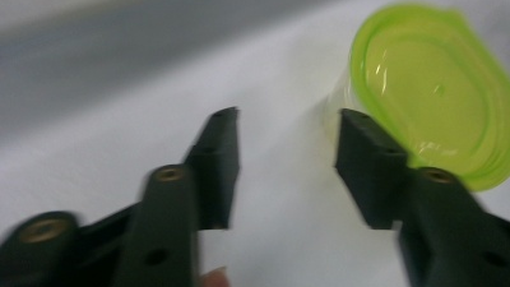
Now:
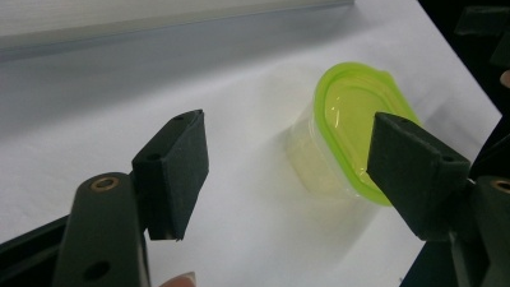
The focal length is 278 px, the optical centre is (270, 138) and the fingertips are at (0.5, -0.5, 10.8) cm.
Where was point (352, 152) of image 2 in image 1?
[406, 122]
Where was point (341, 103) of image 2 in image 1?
[388, 61]
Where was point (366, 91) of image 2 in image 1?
[424, 39]
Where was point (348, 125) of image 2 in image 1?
[399, 89]
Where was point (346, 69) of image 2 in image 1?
[394, 13]
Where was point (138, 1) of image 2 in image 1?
out of view
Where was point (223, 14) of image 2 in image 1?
out of view
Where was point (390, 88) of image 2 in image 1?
[460, 32]
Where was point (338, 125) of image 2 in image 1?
[386, 89]
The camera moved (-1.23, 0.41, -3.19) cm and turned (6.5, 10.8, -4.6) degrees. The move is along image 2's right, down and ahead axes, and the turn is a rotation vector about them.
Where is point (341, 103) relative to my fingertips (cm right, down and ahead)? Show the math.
Match in image 1: (388, 61)
Lens distortion: small
Without the rotation = (388, 61) rotated by (-6.5, -10.8, 4.6) degrees = (332, 104)
Shift in x = 332 - 341 = -9 px, too small to triangulate
Depth ≈ 18.9 cm
Right of the camera = (x - centre x) × depth / focal length = (341 - 270) × 18.9 / 278 = 4.8 cm
Down from the camera = (y - centre y) × depth / focal length = (103 - 138) × 18.9 / 278 = -2.4 cm
Offset = (right, down, depth) - fingertips = (4.8, -2.4, 18.9) - (0.5, -0.5, 10.8) = (4.3, -1.9, 8.1) cm
If I closed now, would that point be between the fingertips? no
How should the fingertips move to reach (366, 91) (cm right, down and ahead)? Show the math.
Match in image 1: (424, 39)
Lens distortion: small
Without the rotation = (424, 39) rotated by (-6.5, -10.8, 4.6) degrees = (363, 89)
Shift in x = 363 - 366 = -3 px, too small to triangulate
Depth ≈ 20.9 cm
Right of the camera = (x - centre x) × depth / focal length = (366 - 270) × 20.9 / 278 = 7.2 cm
Down from the camera = (y - centre y) × depth / focal length = (91 - 138) × 20.9 / 278 = -3.5 cm
Offset = (right, down, depth) - fingertips = (7.2, -3.5, 20.9) - (0.5, -0.5, 10.8) = (6.7, -3.0, 10.1) cm
If I closed now, would that point be between the fingertips? no
